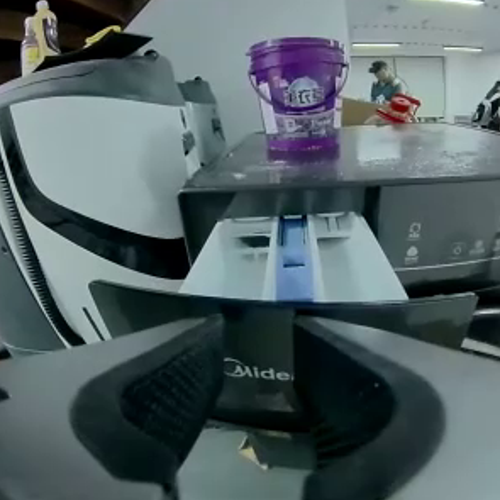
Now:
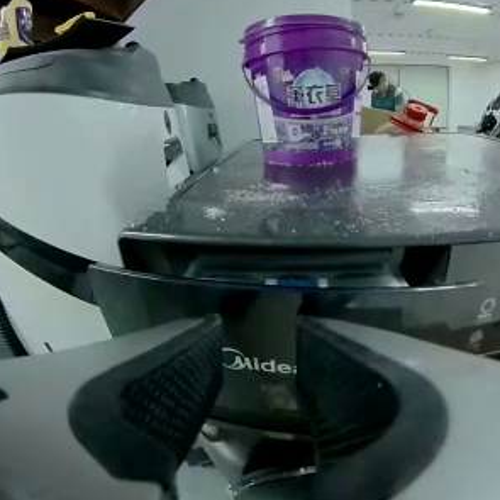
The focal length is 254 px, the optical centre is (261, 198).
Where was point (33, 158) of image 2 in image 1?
[80, 149]
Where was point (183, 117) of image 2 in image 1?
[192, 114]
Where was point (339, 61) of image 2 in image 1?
[323, 71]
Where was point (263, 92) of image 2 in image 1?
[266, 95]
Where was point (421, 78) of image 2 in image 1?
[416, 69]
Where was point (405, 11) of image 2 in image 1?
[399, 3]
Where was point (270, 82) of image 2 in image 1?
[271, 87]
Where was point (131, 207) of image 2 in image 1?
[158, 189]
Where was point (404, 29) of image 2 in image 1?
[398, 21]
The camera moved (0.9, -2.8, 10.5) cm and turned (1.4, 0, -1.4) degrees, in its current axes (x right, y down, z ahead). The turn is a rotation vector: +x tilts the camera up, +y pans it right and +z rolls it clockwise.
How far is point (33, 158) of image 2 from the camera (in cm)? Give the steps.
Match in image 1: (80, 149)
Lens distortion: too large to triangulate
Depth ≈ 29.7 cm
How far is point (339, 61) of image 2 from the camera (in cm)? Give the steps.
Match in image 1: (323, 71)
Lens distortion: too large to triangulate
Depth ≈ 26.9 cm
